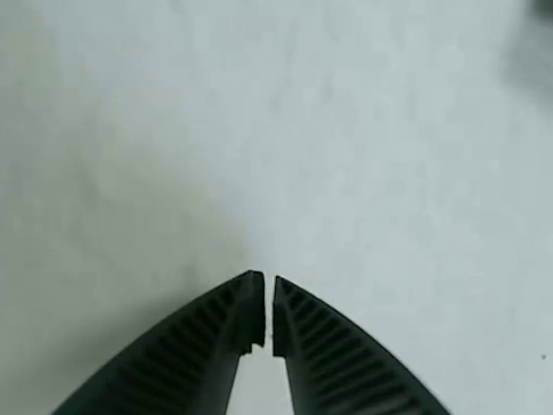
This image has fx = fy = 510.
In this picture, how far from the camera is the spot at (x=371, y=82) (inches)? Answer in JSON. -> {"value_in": 5.9}
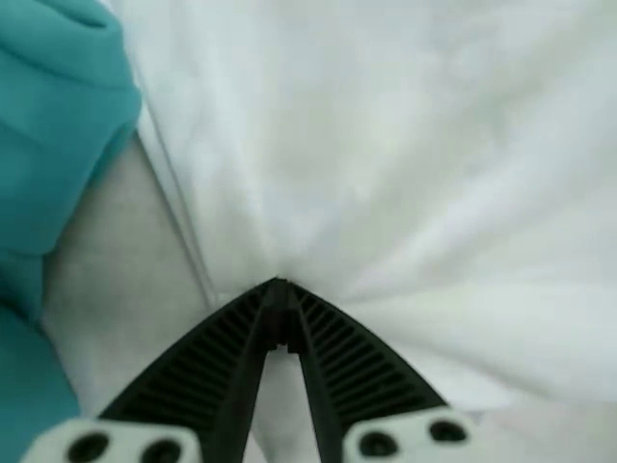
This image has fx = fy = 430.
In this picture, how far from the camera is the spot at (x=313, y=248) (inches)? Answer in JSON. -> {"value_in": 4.8}
